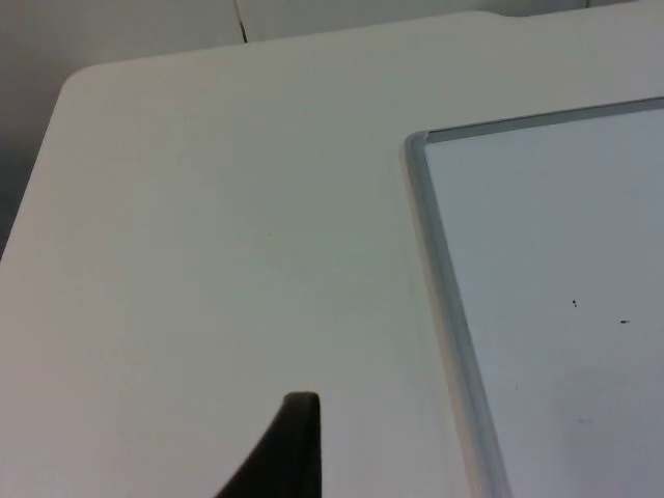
Operator: Depth estimate for the point at x=596, y=288, please.
Robot: 454 millimetres.
Operator: What is the true 3D distance from the bare white bench at x=208, y=240 to the whiteboard at x=561, y=291?
Robot: 279 millimetres.
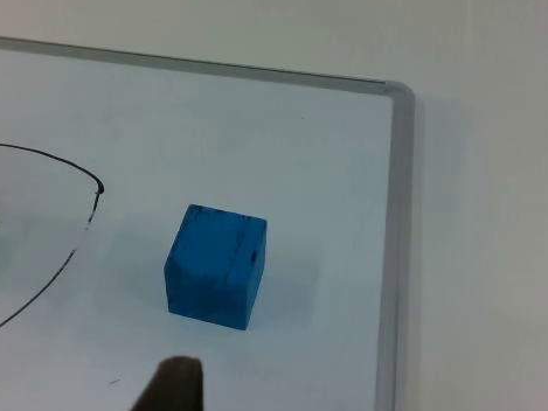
Operator: Depth estimate for the blue cube at x=215, y=267, please.
Robot: 390 millimetres.
Operator: What is the true 3D distance from the point at x=263, y=387 to the blue cube at x=215, y=267?
Robot: 73 millimetres.
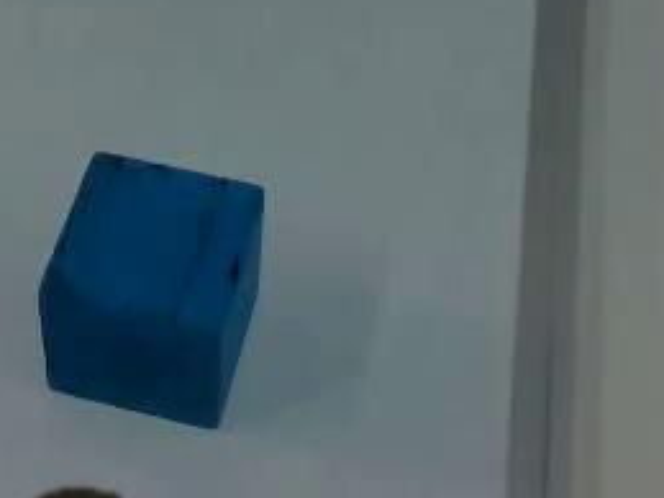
Operator: Depth estimate for the point at x=16, y=168, please.
Robot: 475 millimetres.
Operator: What is the true 3D distance from the point at x=65, y=386 to the point at x=596, y=386?
Robot: 146 millimetres.
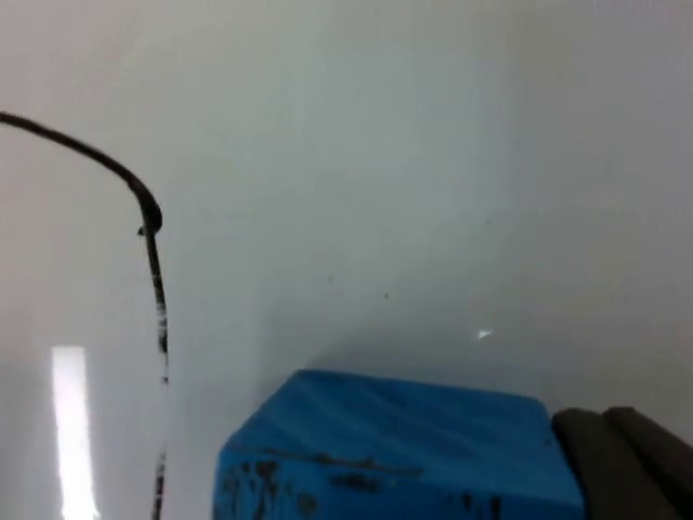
Operator: Depth estimate for the blue cube at x=395, y=450, please.
Robot: 94 millimetres.
Operator: What is the true 3D distance from the point at x=495, y=151 to the blue cube at x=395, y=450?
Robot: 66 millimetres.
